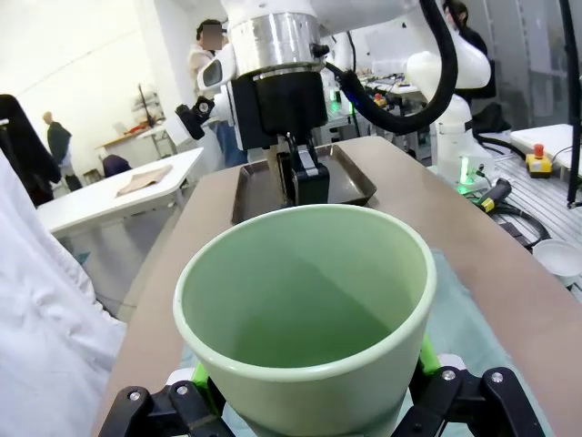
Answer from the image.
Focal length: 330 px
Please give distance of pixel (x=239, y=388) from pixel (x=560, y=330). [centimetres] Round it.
37 centimetres

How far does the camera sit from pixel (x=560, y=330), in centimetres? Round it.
26 centimetres

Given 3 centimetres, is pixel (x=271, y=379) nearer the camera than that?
no

